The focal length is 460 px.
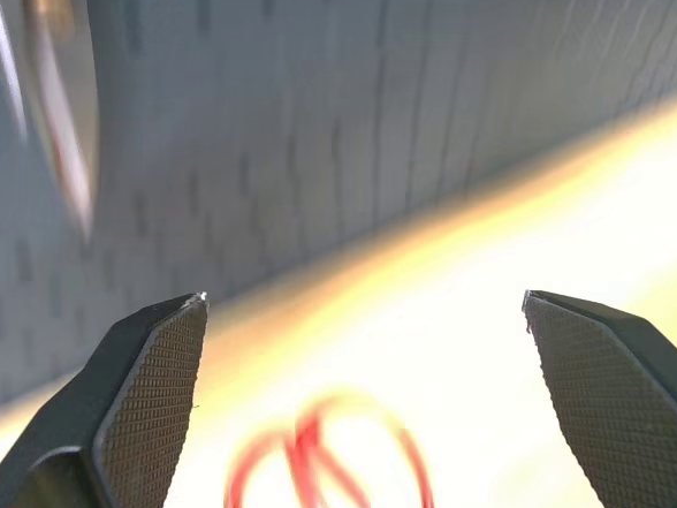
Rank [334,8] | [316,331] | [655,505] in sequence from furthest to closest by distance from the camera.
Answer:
[316,331] → [334,8] → [655,505]

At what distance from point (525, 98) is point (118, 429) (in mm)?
333

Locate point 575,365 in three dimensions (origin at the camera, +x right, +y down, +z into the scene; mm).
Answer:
(44, 21, 85)

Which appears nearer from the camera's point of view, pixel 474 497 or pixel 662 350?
pixel 662 350

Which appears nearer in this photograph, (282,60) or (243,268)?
(282,60)

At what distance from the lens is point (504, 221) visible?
11.85 inches

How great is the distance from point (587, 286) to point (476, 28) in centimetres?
16.0

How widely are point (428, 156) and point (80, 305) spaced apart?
23.2 cm

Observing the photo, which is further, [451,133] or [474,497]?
[451,133]

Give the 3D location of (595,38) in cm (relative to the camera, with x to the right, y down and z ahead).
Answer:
(17.8, -14.9, 31.6)

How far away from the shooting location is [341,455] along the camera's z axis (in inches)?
8.62

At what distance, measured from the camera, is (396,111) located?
263 millimetres

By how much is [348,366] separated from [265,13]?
0.572 ft

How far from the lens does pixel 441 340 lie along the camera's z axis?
0.252 meters

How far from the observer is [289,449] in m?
0.223

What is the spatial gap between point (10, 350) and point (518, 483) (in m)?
0.264

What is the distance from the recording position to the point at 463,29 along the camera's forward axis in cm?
24.5

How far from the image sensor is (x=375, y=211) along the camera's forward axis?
320 mm

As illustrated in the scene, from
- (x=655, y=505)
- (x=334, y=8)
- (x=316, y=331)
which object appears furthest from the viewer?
(x=316, y=331)

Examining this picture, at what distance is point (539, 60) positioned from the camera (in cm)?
29.9

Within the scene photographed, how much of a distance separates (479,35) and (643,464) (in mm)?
245

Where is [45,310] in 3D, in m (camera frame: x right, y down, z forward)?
(-0.152, 0.029, 0.230)

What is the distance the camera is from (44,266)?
0.211 m
